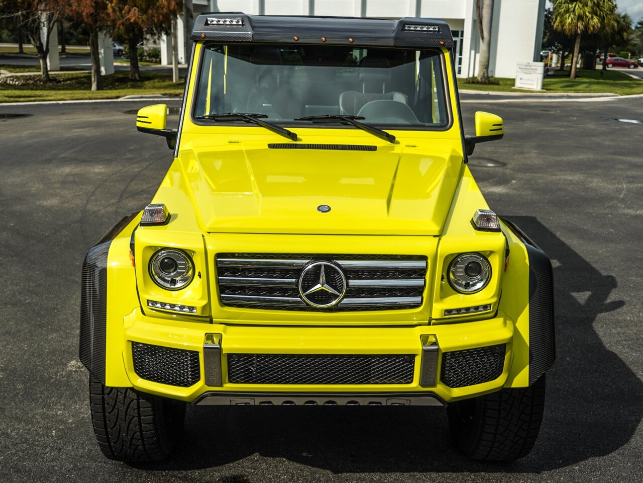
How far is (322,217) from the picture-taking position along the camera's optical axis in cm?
336

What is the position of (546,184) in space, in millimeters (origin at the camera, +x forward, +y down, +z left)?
(11617, -881, -3475)

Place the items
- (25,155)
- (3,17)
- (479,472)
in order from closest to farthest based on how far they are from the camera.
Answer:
1. (479,472)
2. (25,155)
3. (3,17)

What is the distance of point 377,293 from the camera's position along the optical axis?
3320 millimetres

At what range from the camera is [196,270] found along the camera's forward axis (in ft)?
10.8

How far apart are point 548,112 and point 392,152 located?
19607mm

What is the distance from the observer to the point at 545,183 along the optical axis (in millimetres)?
11688

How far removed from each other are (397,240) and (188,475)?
164 cm

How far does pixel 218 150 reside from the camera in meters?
4.37

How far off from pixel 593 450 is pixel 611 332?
1890 millimetres

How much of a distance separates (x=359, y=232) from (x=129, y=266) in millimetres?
1052

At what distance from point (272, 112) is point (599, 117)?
1870 centimetres

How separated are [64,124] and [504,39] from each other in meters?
36.6

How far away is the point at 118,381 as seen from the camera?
334 cm

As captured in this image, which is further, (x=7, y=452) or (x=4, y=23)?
(x=4, y=23)

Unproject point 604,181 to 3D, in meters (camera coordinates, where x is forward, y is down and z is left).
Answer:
(11.95, -0.95, -4.50)

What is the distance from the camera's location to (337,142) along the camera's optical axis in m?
4.52

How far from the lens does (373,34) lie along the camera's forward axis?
15.5 feet

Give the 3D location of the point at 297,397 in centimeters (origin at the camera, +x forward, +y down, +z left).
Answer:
(330, 68, 11)

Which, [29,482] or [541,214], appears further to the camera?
[541,214]

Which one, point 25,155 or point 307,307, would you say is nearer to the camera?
point 307,307

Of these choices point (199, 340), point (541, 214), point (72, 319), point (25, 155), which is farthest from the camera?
point (25, 155)

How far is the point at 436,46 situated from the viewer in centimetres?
474
